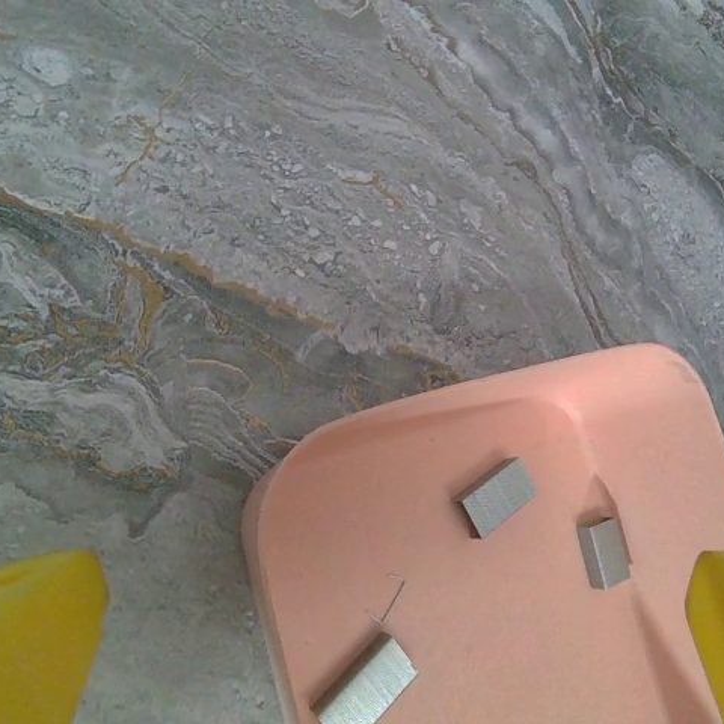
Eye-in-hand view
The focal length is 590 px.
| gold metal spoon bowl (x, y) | Not in this picture. |
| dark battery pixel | Dark battery not visible. |
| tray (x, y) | (380, 498) |
